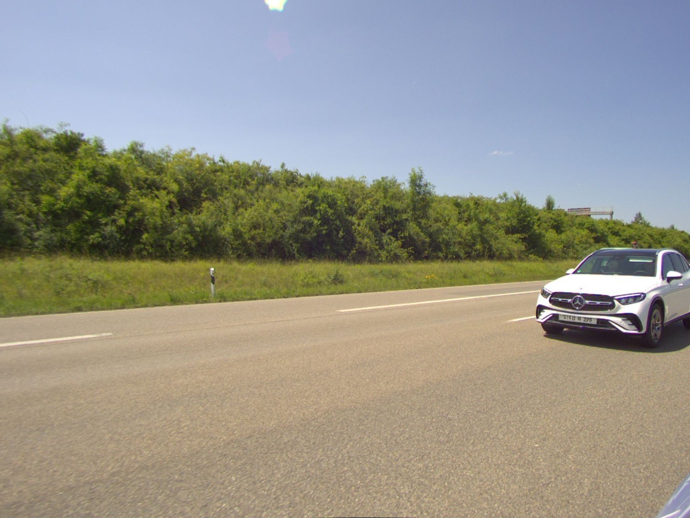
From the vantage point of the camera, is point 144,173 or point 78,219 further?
point 144,173

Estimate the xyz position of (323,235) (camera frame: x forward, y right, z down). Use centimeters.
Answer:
(2593, -128, -138)

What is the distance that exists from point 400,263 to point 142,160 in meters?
15.4

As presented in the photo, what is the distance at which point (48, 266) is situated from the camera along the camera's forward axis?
1513 centimetres

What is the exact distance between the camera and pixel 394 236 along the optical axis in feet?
99.4

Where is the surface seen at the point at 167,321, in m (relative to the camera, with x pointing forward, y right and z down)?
(9.81, -3.96, 1.34)

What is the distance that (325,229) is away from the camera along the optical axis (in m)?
25.7

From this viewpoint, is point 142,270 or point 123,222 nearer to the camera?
point 142,270

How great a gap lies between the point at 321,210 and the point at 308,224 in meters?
1.15

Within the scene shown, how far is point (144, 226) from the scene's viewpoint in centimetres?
2015

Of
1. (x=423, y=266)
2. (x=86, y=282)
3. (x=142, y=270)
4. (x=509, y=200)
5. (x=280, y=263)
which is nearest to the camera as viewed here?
(x=86, y=282)

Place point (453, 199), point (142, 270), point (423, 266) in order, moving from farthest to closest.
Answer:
point (453, 199) > point (423, 266) > point (142, 270)

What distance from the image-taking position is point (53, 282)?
13.2 m

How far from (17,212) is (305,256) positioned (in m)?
13.4

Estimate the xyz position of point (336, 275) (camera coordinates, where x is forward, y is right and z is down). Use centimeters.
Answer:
(2045, -40, 74)

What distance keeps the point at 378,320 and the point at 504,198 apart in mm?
41104

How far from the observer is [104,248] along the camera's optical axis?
62.2ft

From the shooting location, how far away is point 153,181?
23.5 meters

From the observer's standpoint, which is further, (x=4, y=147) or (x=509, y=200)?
(x=509, y=200)

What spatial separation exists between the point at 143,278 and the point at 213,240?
6238 mm

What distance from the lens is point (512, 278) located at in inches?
976

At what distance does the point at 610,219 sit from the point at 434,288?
53945 mm

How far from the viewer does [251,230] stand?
23.8 meters
